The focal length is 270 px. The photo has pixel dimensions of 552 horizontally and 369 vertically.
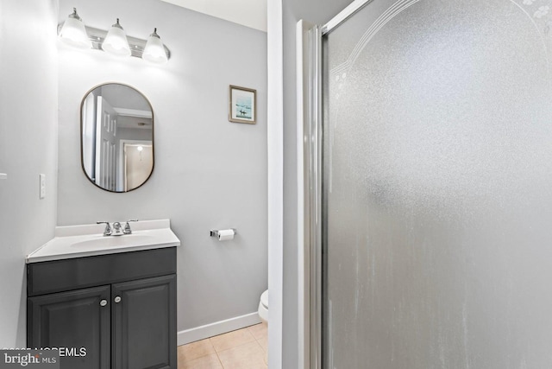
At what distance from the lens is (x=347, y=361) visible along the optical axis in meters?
0.96

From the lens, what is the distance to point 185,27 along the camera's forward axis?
6.78ft

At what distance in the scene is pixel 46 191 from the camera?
151 cm

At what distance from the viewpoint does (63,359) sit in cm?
136

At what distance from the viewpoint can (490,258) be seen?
581 millimetres

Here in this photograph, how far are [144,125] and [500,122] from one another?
1999 mm

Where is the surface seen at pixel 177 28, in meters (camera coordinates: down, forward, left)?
(-1.19, 2.04, 0.76)

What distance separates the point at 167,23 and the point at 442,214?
2229 mm

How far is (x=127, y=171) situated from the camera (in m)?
1.89

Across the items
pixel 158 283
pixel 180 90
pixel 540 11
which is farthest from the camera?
pixel 180 90

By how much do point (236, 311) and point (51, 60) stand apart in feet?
7.15

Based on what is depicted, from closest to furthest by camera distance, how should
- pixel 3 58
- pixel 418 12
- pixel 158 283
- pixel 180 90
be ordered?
1. pixel 418 12
2. pixel 3 58
3. pixel 158 283
4. pixel 180 90

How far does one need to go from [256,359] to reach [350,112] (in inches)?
69.3

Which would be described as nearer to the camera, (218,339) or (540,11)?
(540,11)

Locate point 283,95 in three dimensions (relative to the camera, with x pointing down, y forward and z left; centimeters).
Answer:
(-37, 110, -3)

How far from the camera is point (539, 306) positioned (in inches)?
20.1

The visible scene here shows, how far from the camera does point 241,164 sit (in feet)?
7.53

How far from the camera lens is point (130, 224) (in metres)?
1.88

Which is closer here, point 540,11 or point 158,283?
point 540,11

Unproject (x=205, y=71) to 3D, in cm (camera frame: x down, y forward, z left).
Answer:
(-90, 213, 56)

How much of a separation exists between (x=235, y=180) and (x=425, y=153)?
1725mm

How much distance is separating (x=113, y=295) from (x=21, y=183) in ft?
2.32
